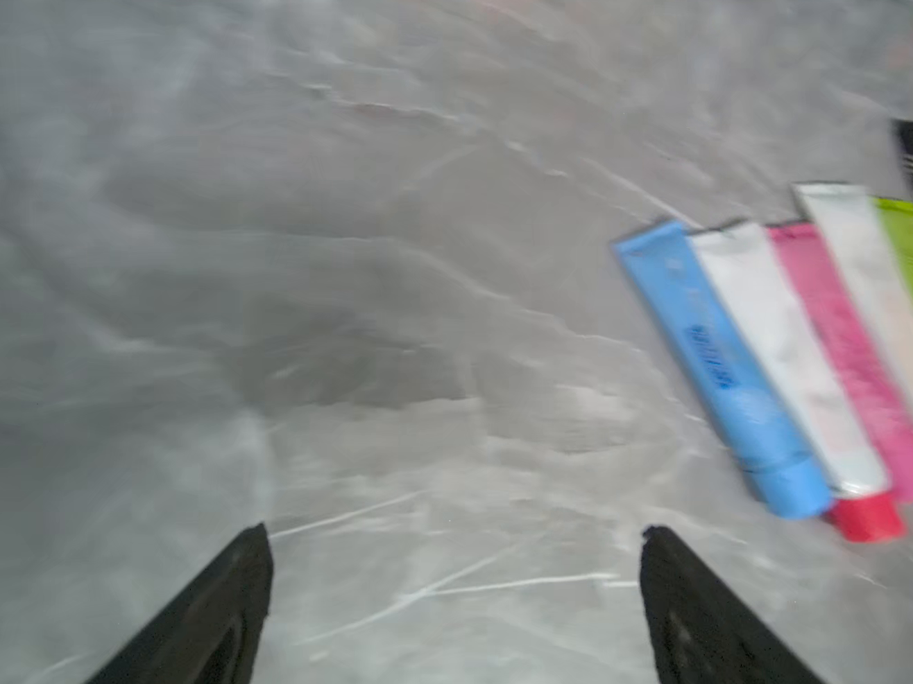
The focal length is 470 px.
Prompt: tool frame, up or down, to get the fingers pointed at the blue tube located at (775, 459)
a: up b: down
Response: b

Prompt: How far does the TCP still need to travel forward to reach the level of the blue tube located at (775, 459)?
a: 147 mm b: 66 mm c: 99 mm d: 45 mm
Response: c

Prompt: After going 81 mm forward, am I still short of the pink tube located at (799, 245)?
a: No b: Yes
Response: b

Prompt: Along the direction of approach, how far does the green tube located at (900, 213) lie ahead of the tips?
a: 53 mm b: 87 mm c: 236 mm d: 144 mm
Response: c

